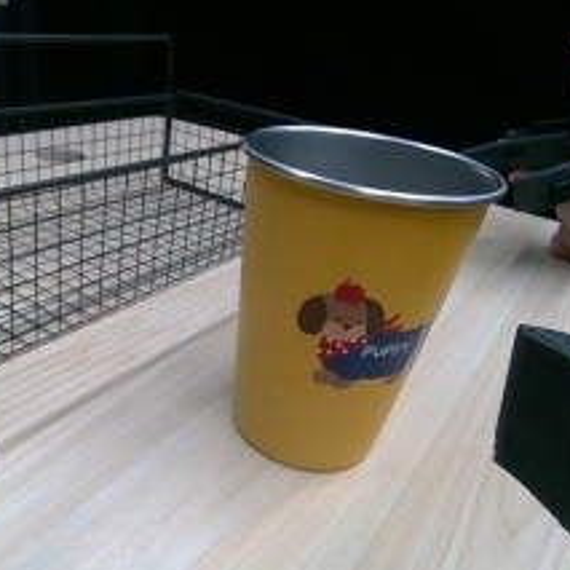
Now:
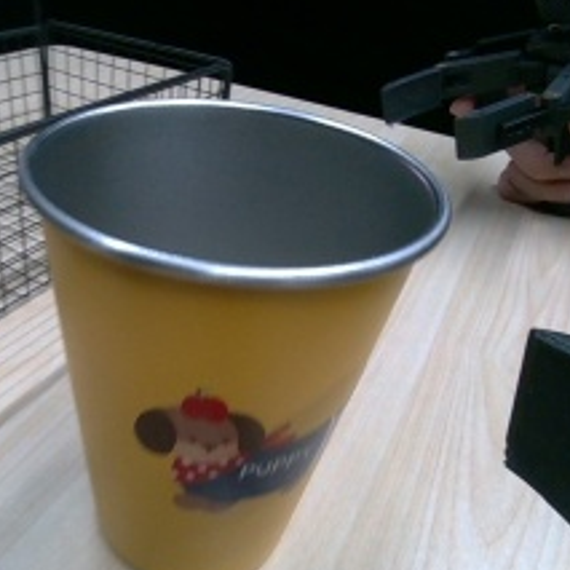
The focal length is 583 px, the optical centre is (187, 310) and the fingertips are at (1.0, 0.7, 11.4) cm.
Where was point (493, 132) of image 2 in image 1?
[546, 190]
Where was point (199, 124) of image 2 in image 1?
[336, 144]
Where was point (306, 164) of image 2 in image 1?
[405, 174]
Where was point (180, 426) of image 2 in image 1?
[331, 308]
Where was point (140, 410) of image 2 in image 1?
[304, 299]
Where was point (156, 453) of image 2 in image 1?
[308, 334]
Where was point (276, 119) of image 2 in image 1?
[387, 144]
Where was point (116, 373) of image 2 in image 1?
[292, 270]
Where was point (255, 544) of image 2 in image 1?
[358, 436]
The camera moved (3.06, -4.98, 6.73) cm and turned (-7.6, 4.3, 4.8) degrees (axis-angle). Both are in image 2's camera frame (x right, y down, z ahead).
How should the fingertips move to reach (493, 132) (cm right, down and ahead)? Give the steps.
Match in image 1: (546, 190)
Lens distortion: small
Corrected for the turn = (546, 190) rotated by (7.6, -4.3, -4.8) degrees = (487, 85)
Parallax in y = 85 - 132 = -47 px
Pixels from centre = 85 - 310 = -225 px
Depth = (focal length * move down - pixels from centre * move ahead) / parallax = (583 * (-4.98) - (-225) * 6.73) / (-47) = (-2903.34 - (-1514.25)) / (-47) = -1389.09 / (-47) = 29.6 cm
Right of the camera: about 15.7 cm
Down from the camera: about -9.1 cm
Offset = (right, down, depth) - fingertips = (15.7, -9.1, 29.6) - (1.0, 0.7, 11.4) = (14.7, -9.8, 18.2) cm
Would the fingertips close on that exact spot? no
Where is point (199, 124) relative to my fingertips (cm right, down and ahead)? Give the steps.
Match in image 1: (336, 144)
Lens distortion: small
Corrected for the turn = (336, 144) rotated by (7.6, -4.3, -4.8) degrees = (278, 49)
Parallax in x = 278 - 199 = 79 px
Pixels from centre = 278 - 187 = 91 px
Depth = (focal length * move right - pixels from centre * move ahead) / parallax = (583 * 3.06 - 91 * 6.73) / 79 = (1783.98 - 612.43) / 79 = 1171.55 / 79 = 14.8 cm
Right of the camera = (x - centre x) * depth / focal length = (199 - 187) * 14.8 / 583 = 0.3 cm
Down from the camera = (y - centre y) * depth / focal length = (124 - 310) * 14.8 / 583 = -4.7 cm
Offset = (right, down, depth) - fingertips = (0.3, -4.7, 14.8) - (1.0, 0.7, 11.4) = (-0.7, -5.4, 3.4) cm
Would the fingertips close on that exact spot? no
